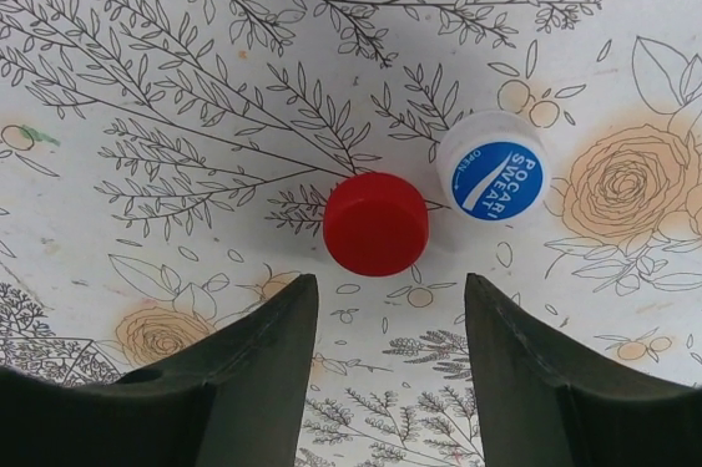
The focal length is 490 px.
If I stand where the camera is, which way do I move my hand to go from the blue-and-white cap at 491,179 to the red cap at 377,224, right or left?
(A) right
(B) left
Answer: (B) left
To reach the red cap at 377,224 starting at the blue-and-white cap at 491,179, which would be the wrong way to move in the image, right or left?
(A) left
(B) right
Answer: (B) right
